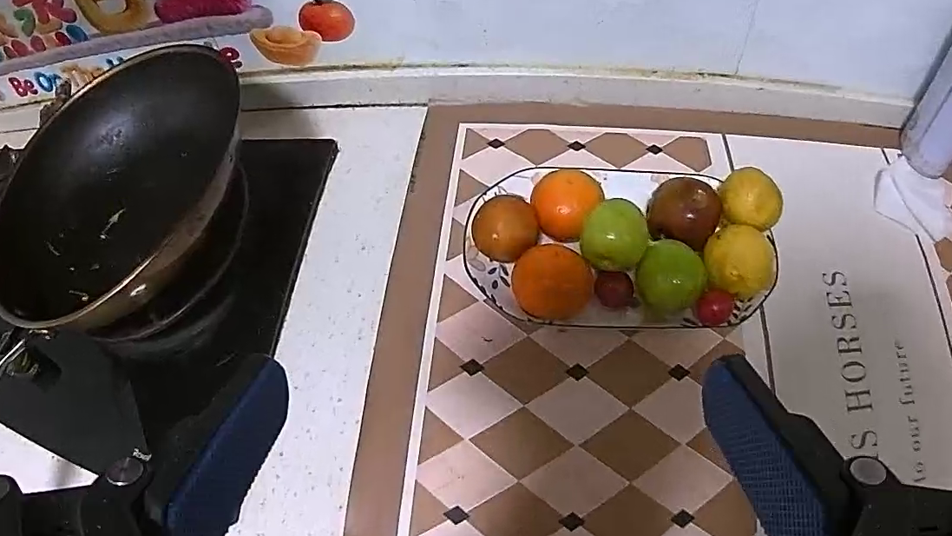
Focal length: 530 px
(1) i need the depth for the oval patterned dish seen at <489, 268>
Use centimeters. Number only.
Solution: 44.5
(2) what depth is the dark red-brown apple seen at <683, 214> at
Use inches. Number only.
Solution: 16.4
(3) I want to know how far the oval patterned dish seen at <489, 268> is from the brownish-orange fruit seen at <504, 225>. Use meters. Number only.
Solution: 0.047
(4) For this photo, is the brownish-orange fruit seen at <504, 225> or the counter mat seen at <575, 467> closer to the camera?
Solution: counter mat
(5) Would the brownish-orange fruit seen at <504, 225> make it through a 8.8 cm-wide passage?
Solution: yes
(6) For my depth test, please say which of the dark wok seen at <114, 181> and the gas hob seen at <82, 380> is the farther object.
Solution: dark wok
